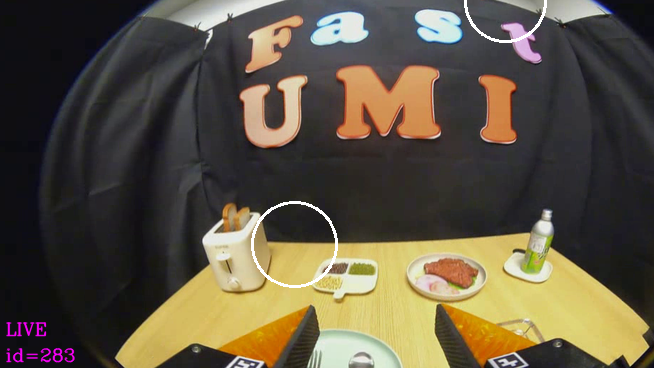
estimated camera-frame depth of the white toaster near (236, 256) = 48.1 cm
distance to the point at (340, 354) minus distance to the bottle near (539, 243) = -7.3 cm
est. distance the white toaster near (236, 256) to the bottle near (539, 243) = 69.9 cm
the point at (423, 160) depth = 70.4 cm
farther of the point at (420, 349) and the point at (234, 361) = the point at (420, 349)
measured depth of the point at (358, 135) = 74.1 cm
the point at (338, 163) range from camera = 77.5 cm
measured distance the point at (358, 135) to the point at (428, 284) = 54.4 cm
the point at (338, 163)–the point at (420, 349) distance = 64.6 cm
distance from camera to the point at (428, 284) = 43.6 cm
